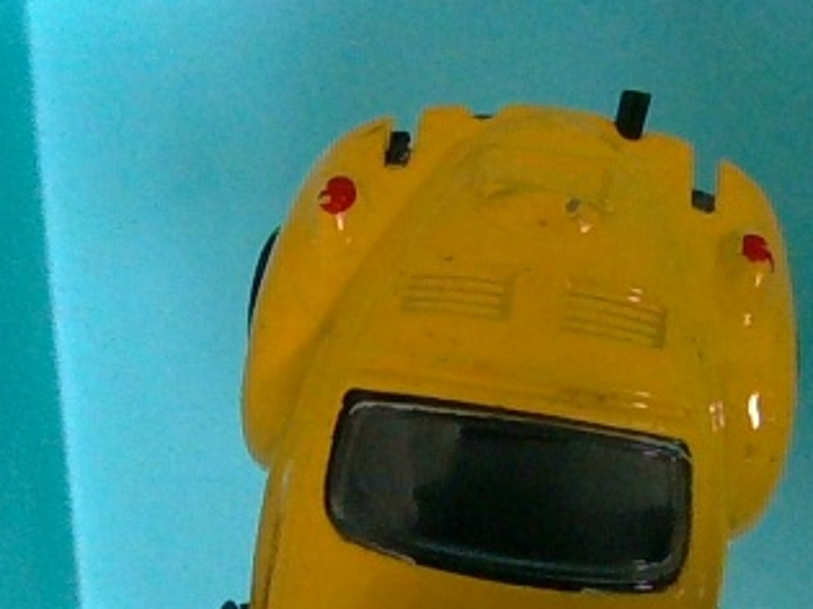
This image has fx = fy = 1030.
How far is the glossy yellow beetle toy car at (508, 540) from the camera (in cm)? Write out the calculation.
Actual span ≈ 3.6 cm
Edges: (259, 540), (729, 540)
Apparent span = 729 − 259 = 470 px
Distance from the camera = focal length × actual span / apparent span = 1030 × 3.6 / 470 = 7.9 cm
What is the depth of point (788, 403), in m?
0.082
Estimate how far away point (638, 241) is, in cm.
7.9
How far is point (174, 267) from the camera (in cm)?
19.5
